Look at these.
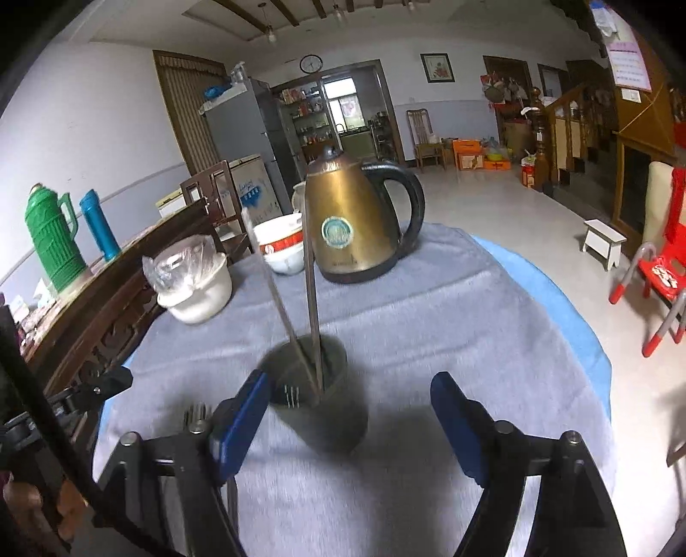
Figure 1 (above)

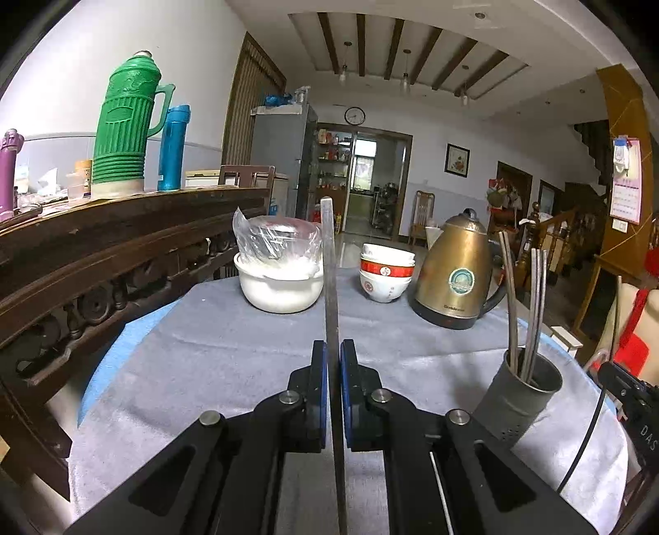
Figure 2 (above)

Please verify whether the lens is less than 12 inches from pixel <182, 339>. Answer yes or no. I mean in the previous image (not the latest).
no
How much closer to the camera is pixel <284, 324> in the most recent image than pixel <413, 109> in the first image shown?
115.2 inches
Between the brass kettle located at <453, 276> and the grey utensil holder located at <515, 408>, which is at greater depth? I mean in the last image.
the brass kettle
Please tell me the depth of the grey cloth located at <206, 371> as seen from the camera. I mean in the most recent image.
11.0 inches
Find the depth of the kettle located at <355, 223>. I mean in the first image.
15.8 inches
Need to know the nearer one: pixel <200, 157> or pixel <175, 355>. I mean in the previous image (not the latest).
pixel <175, 355>
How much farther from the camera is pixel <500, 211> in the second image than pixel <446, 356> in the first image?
148.2 inches
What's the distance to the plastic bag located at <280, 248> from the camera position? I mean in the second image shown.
15.4 inches
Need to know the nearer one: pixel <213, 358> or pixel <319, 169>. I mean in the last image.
pixel <213, 358>
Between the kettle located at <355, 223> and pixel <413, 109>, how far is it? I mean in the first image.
171.1 inches
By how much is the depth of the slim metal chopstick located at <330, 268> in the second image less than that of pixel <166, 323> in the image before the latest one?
17.2 inches
